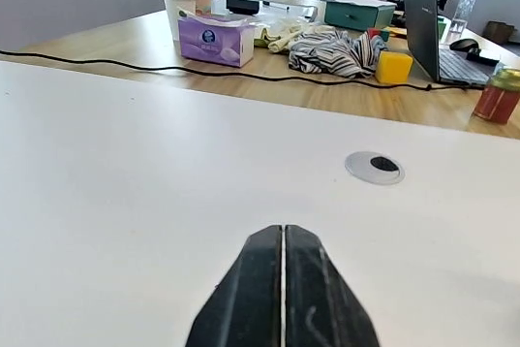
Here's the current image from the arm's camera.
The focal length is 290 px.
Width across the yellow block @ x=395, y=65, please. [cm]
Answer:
About 5.9 centimeters.
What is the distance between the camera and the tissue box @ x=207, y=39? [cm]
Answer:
About 57.1 centimeters.
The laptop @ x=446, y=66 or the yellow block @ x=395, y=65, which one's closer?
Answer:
The yellow block.
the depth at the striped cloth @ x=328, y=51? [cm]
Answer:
About 60.7 centimeters.
